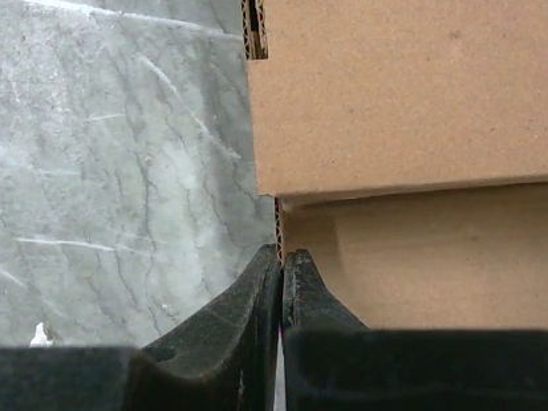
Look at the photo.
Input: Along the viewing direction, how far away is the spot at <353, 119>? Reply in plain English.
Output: Roughly 4.6 inches.
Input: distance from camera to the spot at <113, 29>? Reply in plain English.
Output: Depth: 6.7 inches.
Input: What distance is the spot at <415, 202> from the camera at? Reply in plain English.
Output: Roughly 6.3 inches.
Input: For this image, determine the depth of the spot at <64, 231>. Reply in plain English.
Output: That's 6.8 inches.
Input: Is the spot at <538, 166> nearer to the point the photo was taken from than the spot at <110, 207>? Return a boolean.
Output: True
